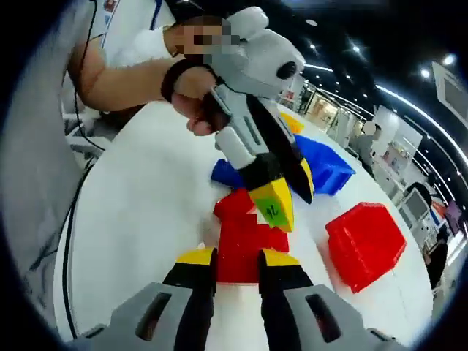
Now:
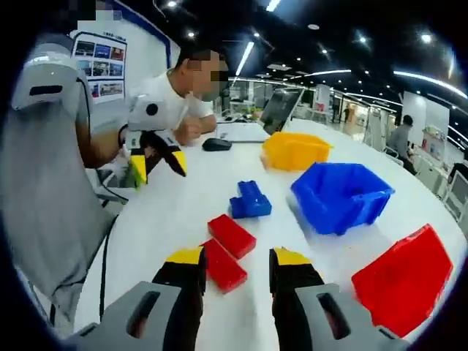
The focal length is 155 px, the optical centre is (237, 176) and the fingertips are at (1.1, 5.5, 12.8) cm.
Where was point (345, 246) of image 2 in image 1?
[314, 206]
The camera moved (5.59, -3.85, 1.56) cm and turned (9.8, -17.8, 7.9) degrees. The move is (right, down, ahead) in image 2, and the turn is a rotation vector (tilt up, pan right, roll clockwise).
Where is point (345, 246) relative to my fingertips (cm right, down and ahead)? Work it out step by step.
Match in image 1: (314, 206)
Lens distortion: too large to triangulate
Depth by eye ≈ 17.3 cm
Right of the camera ≈ 16.3 cm
Down from the camera ≈ 10.6 cm
Offset = (right, down, depth) − fingertips = (16.3, 10.6, 17.3) − (1.1, 5.5, 12.8) = (15.2, 5.1, 4.5) cm
Is that point where the fingertips would close? no
